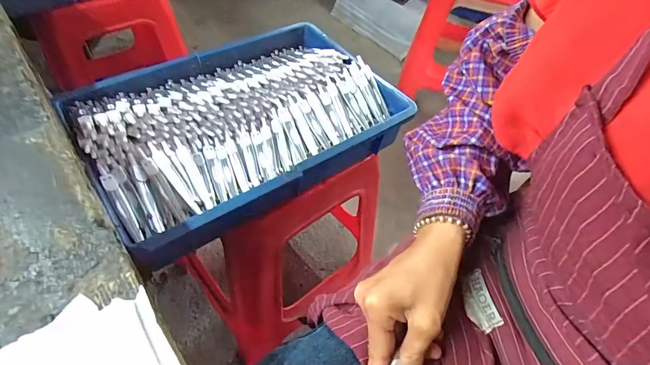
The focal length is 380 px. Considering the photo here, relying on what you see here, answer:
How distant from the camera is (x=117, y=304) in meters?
0.244

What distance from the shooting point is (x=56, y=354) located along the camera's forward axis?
225mm

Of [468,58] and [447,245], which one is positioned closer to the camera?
[447,245]

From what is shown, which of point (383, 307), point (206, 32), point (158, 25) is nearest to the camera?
point (383, 307)

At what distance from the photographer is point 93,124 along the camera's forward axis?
417mm

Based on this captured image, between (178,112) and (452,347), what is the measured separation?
1.307ft

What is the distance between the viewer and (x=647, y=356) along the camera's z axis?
0.198 m

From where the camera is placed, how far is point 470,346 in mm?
312

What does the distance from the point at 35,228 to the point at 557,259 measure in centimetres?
37.6

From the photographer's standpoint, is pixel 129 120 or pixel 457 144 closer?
pixel 457 144

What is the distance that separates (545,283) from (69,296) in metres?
0.339

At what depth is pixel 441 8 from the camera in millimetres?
1060

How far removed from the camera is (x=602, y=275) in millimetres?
212

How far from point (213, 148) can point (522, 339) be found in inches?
15.85

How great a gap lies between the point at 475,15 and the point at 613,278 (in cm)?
108.6

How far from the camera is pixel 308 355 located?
30.8cm

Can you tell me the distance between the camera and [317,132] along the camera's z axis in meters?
0.532

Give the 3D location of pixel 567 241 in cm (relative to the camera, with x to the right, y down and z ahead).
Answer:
(15.4, 3.7, 23.9)

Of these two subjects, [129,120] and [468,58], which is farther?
[129,120]

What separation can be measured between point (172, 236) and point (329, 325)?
7.15 inches

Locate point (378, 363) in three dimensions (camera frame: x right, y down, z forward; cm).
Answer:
(4.1, 13.8, 28.7)

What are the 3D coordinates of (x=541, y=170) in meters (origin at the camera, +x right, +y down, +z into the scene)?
(0.159, -0.009, 0.277)

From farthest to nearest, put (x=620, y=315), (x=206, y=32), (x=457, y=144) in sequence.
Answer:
(x=206, y=32) → (x=457, y=144) → (x=620, y=315)
